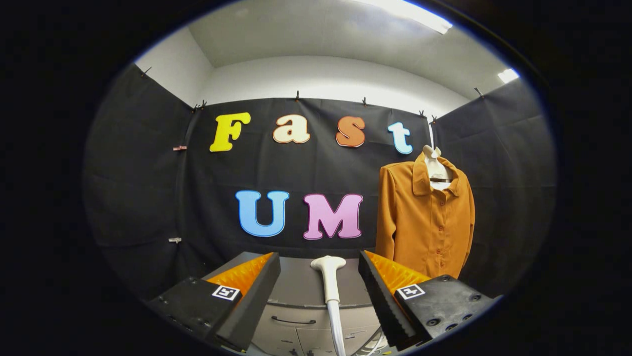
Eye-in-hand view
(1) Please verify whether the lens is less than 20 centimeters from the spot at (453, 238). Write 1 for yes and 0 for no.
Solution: 0
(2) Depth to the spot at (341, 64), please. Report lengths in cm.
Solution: 130.6 centimeters.
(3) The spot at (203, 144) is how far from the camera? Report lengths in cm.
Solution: 93.2 centimeters.
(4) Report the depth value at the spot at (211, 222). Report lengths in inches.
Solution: 33.4 inches.
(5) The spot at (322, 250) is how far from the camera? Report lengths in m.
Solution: 0.895 meters.
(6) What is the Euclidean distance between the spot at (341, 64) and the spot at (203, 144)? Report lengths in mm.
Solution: 1569 millimeters.
